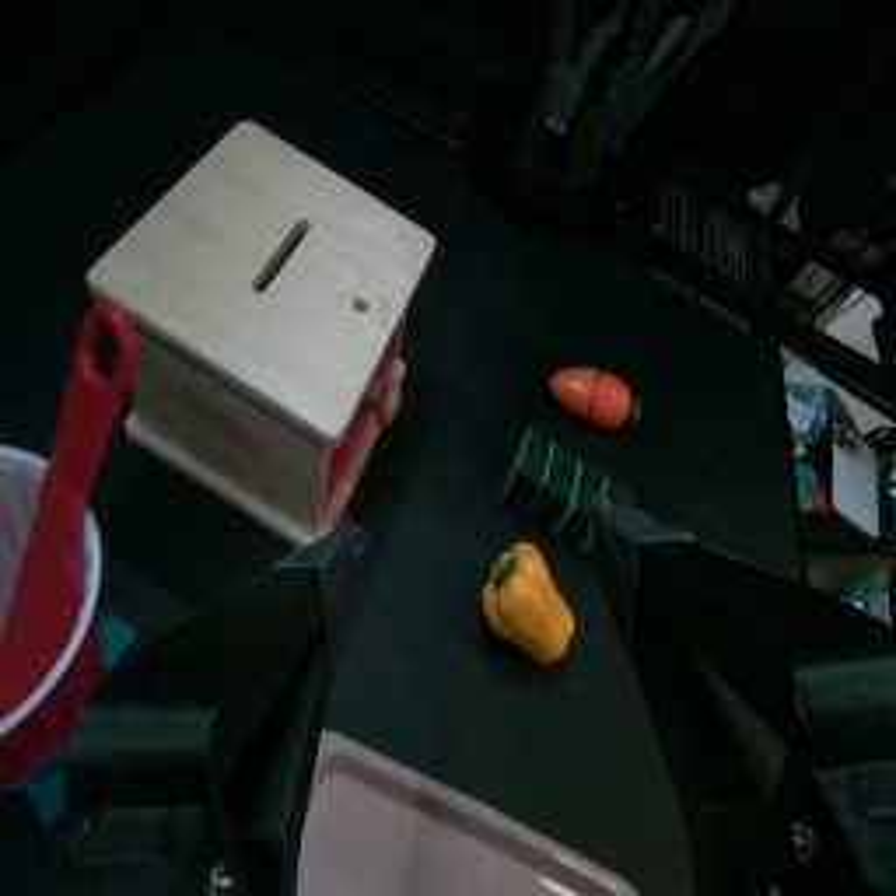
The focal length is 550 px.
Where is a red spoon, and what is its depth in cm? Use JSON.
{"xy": [43, 617], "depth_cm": 23.5}
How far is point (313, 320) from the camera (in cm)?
33.3
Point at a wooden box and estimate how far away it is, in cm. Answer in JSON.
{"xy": [267, 295], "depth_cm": 33.1}
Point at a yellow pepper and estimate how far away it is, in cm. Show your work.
Location: (523, 603)
Edge pixels: (488, 626), (557, 591)
Apparent size = √((557 - 488)² + (626 - 591)²) = 77 px
Physical size ≈ 5.0 cm
Depth = focal length × physical size / apparent size = 550 × 5.0 / 77 = 35.7 cm
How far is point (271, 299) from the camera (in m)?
0.331
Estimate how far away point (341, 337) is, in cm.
33.4
